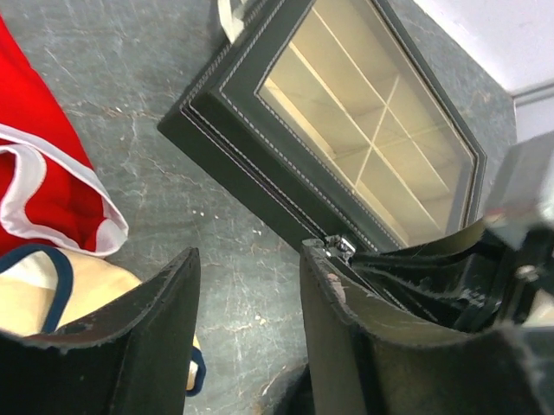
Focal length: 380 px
Am I right that pixel (532,72) is closer to the camera than pixel (182,361), or not?
No.
Am I right that pixel (486,257) is closer to the camera than pixel (518,168), or not?
No.
Am I right that pixel (204,259) is closer to the camera than pixel (350,86), or not?
Yes.
